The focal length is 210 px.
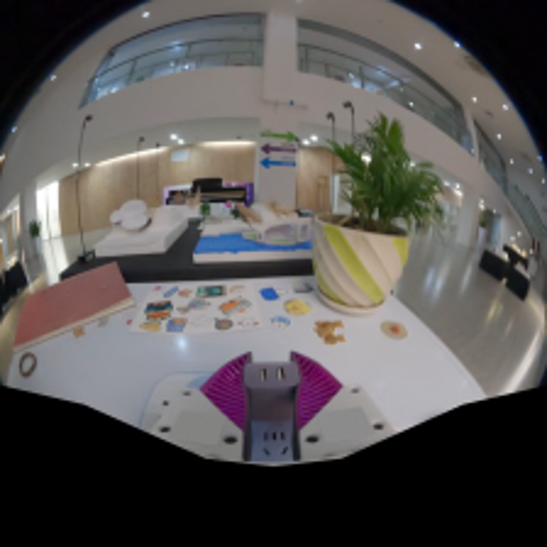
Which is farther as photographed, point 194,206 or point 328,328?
point 194,206

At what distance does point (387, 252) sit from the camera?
0.901 ft

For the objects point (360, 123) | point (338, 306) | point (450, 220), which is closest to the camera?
point (338, 306)

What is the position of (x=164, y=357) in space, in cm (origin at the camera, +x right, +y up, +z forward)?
(-14.5, -11.3, 24.1)

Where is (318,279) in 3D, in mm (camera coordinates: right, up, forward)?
(78, -12, 365)

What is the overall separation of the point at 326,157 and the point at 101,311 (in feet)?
18.99

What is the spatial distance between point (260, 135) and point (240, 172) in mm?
2115

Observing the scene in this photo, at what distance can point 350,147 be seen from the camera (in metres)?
0.29

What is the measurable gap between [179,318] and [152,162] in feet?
18.80

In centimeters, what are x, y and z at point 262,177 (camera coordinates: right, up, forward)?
(-18.0, 152.2, 316.7)

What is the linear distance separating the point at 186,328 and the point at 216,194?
3500 mm

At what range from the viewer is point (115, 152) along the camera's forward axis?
3.26 metres

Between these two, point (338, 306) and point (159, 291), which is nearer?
point (338, 306)

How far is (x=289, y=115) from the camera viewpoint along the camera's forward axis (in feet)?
9.07

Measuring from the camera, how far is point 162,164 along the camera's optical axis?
437.1 cm

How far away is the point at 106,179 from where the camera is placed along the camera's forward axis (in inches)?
159.76

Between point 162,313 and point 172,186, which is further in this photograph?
point 172,186

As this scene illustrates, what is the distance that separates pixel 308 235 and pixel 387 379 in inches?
20.97

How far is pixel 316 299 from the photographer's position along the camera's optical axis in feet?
1.33

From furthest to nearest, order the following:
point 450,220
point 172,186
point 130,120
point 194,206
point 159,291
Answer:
point 450,220 → point 172,186 → point 130,120 → point 194,206 → point 159,291

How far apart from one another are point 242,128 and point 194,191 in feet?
5.01

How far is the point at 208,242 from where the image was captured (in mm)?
684

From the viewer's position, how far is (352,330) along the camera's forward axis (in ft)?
1.04
